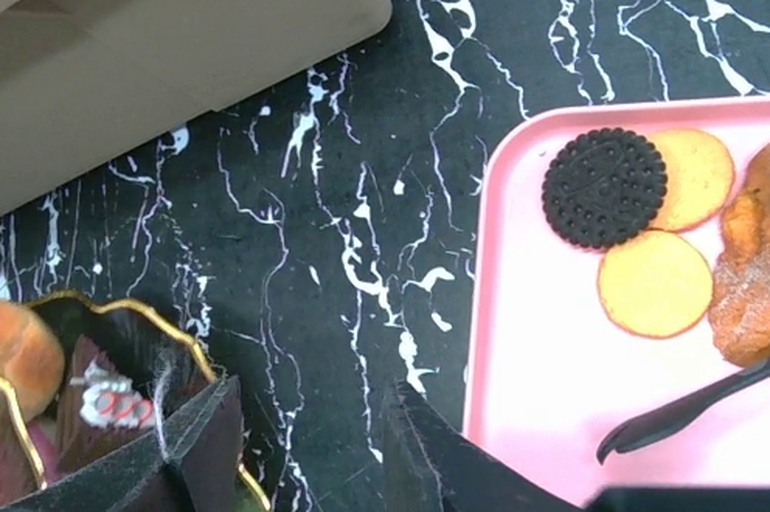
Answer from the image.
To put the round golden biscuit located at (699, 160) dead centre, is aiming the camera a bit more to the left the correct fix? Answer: No.
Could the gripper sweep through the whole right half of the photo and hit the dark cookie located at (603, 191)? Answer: Yes.
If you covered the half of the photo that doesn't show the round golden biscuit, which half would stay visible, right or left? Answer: Right.
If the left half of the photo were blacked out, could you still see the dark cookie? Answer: Yes.
